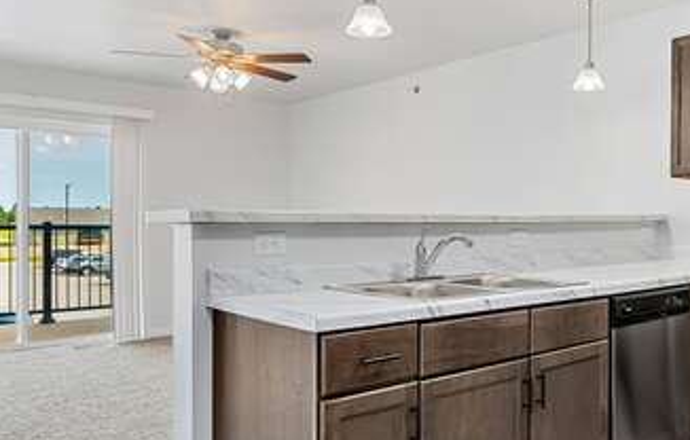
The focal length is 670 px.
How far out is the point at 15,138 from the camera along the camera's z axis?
19.9 ft

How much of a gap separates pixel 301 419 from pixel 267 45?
390cm

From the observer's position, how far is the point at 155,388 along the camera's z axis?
15.1 ft

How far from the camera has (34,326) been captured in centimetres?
625

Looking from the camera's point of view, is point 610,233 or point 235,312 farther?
point 610,233

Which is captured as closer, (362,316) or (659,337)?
(362,316)

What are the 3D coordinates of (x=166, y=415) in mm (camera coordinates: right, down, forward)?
(-981, 1111, 3970)

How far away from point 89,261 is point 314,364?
210 inches

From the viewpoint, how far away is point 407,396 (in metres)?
1.77

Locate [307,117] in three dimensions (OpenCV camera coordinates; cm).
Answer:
(-35, -107, 717)

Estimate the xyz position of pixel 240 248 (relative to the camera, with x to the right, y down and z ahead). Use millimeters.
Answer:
(-310, 90, 2142)

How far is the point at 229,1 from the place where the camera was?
4.12 meters

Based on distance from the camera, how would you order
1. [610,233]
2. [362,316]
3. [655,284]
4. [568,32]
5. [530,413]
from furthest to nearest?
[568,32], [610,233], [655,284], [530,413], [362,316]

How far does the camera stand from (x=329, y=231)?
2350mm

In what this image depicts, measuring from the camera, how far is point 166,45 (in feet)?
17.1

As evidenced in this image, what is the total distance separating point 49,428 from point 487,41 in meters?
3.63

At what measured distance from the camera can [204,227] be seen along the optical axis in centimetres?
209

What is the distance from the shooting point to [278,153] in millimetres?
7428

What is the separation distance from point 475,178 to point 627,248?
5.82ft

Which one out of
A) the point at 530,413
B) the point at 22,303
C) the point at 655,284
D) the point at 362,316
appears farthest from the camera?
the point at 22,303

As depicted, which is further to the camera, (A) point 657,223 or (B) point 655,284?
(A) point 657,223

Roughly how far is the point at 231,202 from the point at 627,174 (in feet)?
14.0

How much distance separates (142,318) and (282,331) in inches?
195
